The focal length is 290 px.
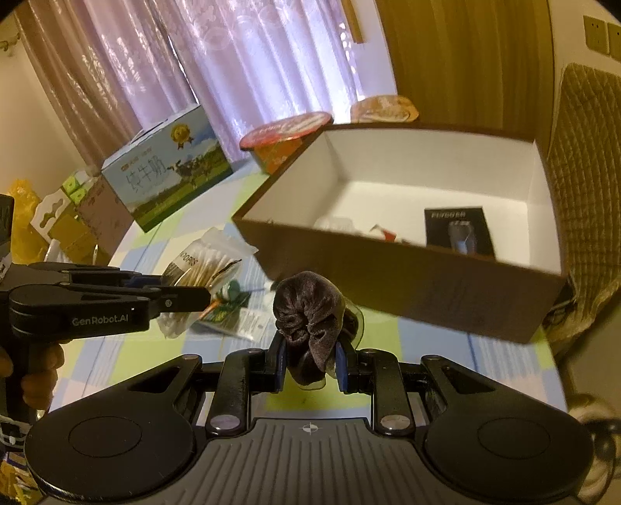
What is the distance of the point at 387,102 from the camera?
1.676ft

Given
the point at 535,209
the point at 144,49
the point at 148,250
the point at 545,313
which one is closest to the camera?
the point at 545,313

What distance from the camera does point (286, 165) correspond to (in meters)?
0.385

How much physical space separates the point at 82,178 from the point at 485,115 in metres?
1.746

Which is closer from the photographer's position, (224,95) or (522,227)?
(522,227)

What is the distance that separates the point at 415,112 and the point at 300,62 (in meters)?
1.011

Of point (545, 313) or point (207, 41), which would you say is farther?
point (207, 41)

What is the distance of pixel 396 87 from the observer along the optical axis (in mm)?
563

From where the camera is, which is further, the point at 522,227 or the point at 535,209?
the point at 522,227

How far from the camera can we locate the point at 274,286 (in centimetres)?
38.5

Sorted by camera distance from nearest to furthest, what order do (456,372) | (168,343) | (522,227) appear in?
(456,372) → (522,227) → (168,343)

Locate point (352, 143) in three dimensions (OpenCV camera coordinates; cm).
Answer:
(7.0, -20.2, 43.6)

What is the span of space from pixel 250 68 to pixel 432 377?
5.062 feet

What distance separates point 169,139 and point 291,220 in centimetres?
38.1

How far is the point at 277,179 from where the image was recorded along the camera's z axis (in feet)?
1.218

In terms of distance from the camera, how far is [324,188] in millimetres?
475

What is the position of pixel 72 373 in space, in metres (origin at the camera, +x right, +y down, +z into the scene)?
(-0.465, 0.204, 0.400)

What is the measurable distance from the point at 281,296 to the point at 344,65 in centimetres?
141.4

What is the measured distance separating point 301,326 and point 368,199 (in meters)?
0.372

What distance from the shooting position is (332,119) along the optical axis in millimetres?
523

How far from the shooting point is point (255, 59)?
1134 millimetres

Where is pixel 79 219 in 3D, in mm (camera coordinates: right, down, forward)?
(-1013, -218, 968)

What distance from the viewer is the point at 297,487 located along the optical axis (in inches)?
1.56
